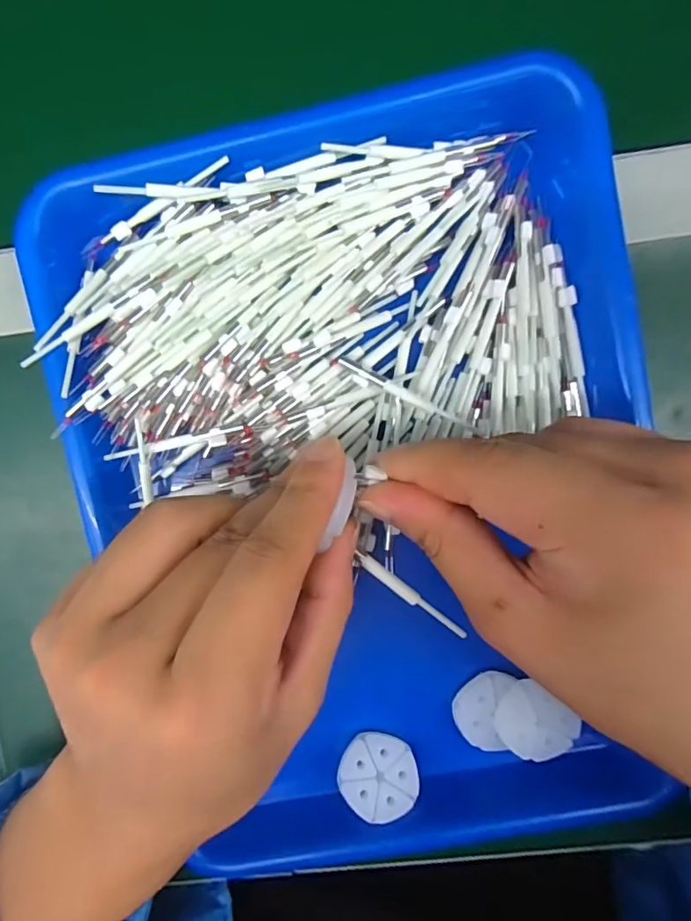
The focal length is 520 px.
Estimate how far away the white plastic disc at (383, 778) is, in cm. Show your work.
Edge pixels: (378, 732), (378, 825)
Real size ≈ 4.5 cm
Size in the image = 825 - 732 = 93 px
Depth = focal length × real size / size in the image = 520 × 4.5 / 93 = 25.2 cm
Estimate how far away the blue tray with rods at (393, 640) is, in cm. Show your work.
Edge pixels: (294, 113), (476, 854)
Real size ≈ 35.5 cm
Size in the image = √((476 - 294)² + (854 - 113)²) = 763 px
Depth = focal length × real size / size in the image = 520 × 35.5 / 763 = 24.2 cm
